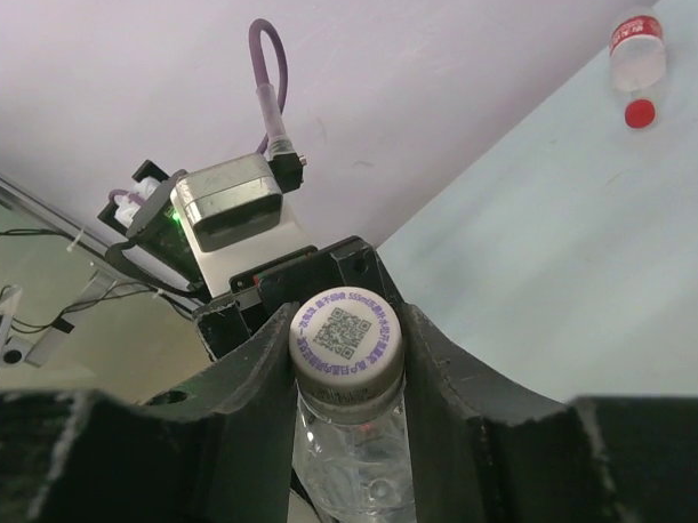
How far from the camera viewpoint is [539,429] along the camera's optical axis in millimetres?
42

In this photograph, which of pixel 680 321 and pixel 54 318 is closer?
pixel 680 321

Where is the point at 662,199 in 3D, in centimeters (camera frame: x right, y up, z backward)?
(35.0, 7.0, -49.0)

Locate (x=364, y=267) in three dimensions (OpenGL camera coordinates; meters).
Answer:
(0.008, -0.003, -0.230)

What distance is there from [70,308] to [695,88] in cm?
98.9

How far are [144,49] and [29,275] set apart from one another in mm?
419

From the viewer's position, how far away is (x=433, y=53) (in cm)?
72.1

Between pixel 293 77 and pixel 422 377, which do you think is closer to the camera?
pixel 422 377

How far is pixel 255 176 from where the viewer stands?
7.83 inches

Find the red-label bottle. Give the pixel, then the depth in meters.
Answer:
(638, 49), 0.589 meters

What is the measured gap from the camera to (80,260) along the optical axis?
74.9 centimetres

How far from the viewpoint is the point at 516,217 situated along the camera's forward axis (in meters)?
0.63

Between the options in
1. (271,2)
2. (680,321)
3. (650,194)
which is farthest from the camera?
(271,2)

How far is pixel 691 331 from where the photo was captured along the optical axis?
1.290 feet

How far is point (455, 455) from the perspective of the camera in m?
0.06

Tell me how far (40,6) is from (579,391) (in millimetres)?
796

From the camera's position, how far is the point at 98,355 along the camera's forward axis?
3.487 ft

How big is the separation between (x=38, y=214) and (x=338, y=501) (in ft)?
2.41
